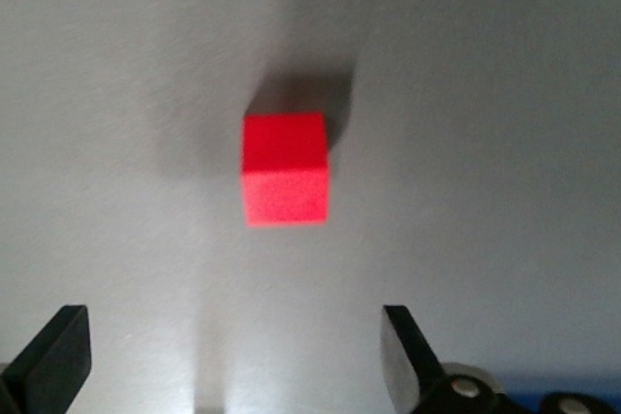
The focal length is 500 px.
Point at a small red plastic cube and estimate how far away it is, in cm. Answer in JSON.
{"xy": [284, 171], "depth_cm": 19.5}
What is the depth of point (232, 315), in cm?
36.8
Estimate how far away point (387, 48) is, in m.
0.196
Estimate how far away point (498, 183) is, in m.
0.254
